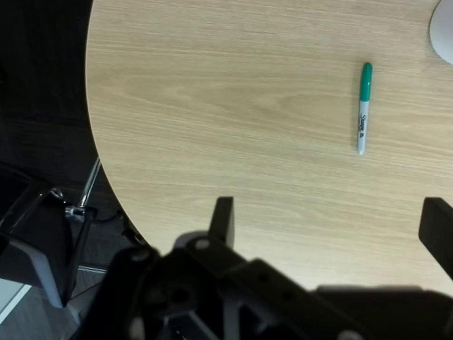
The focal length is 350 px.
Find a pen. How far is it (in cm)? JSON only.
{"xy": [366, 72], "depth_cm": 45.7}
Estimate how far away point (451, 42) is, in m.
0.38
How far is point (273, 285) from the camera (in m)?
0.09
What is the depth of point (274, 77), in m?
0.48
